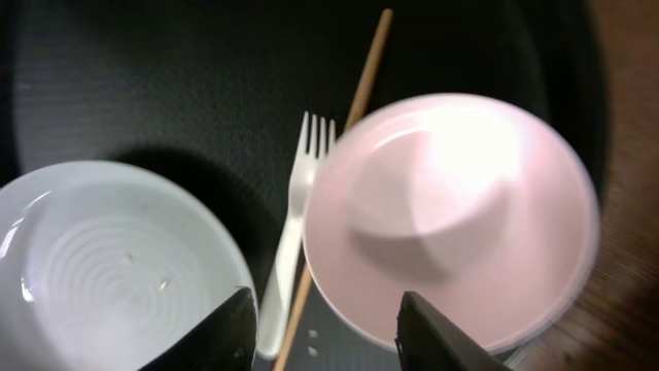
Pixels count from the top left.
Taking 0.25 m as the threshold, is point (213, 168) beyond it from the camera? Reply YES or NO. NO.
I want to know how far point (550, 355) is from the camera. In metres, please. 0.204
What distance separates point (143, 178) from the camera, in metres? 0.197
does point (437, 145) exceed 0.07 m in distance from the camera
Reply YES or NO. YES.
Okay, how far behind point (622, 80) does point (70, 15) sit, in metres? 0.026
